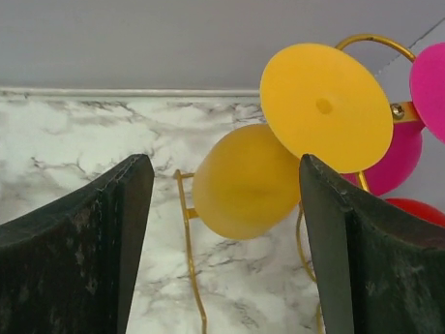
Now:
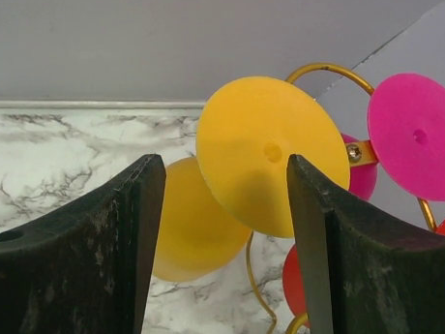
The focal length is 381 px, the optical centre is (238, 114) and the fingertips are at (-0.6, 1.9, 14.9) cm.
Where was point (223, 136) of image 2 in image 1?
[280, 92]
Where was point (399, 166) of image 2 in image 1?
[440, 124]
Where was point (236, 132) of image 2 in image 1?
[291, 89]
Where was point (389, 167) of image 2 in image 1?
[431, 125]
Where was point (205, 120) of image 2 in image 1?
[263, 81]
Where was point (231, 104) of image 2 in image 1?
[286, 67]
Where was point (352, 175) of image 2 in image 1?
[395, 131]
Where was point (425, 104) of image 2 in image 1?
out of view
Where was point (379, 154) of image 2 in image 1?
[421, 113]
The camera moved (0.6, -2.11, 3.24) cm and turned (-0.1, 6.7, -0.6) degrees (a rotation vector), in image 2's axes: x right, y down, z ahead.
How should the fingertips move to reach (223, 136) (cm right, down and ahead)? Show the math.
In image 1: (280, 92)
Lens distortion: small
Without the rotation = (280, 92) rotated by (0.1, -6.7, 0.6) degrees = (236, 92)
Shift in y = 92 - 136 = -44 px
Pixels from centre = 92 - 114 = -22 px
Depth = (focal length * move down - pixels from centre * move ahead) / shift = (381 * (-2.11) - (-22) * 3.24) / (-44) = (-803.91 - (-71.28)) / (-44) = -732.63 / (-44) = 16.7 cm
Right of the camera = (x - centre x) * depth / focal length = (223 - 238) * 16.7 / 381 = -0.7 cm
Down from the camera = (y - centre y) * depth / focal length = (136 - 114) * 16.7 / 381 = 1.0 cm
Offset = (right, down, depth) - fingertips = (-0.7, 1.0, 16.7) - (-0.6, 1.9, 14.9) = (-0.1, -0.9, 1.8) cm
Between the fingers? no
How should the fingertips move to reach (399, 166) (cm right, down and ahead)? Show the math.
In image 1: (440, 124)
Lens distortion: small
Without the rotation = (440, 124) rotated by (0.1, -6.7, 0.6) degrees = (386, 125)
Shift in y = 125 - 166 = -41 px
Pixels from centre = 125 - 114 = 11 px
Depth = (focal length * move down - pixels from centre * move ahead) / shift = (381 * (-2.11) - 11 * 3.24) / (-41) = (-803.91 - 35.64) / (-41) = -839.55 / (-41) = 20.5 cm
Right of the camera = (x - centre x) * depth / focal length = (399 - 238) * 20.5 / 381 = 8.7 cm
Down from the camera = (y - centre y) * depth / focal length = (166 - 114) * 20.5 / 381 = 2.8 cm
Offset = (right, down, depth) - fingertips = (8.7, 2.8, 20.5) - (-0.6, 1.9, 14.9) = (9.3, 0.9, 5.6) cm
Between the fingers? no
